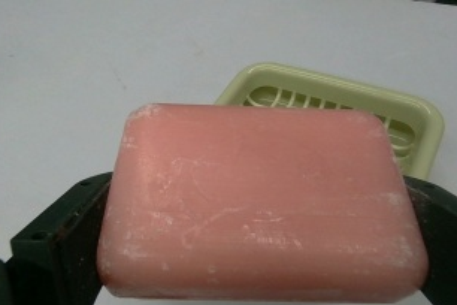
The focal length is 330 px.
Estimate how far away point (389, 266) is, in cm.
6.7
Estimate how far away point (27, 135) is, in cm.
26.4
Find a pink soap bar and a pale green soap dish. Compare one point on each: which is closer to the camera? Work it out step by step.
Pink soap bar: pixel (259, 205), depth ≈ 7.2 cm
Pale green soap dish: pixel (271, 85), depth ≈ 21.8 cm
Compare the depths: 7.2 < 21.8
Answer: pink soap bar
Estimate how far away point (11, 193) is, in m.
0.23
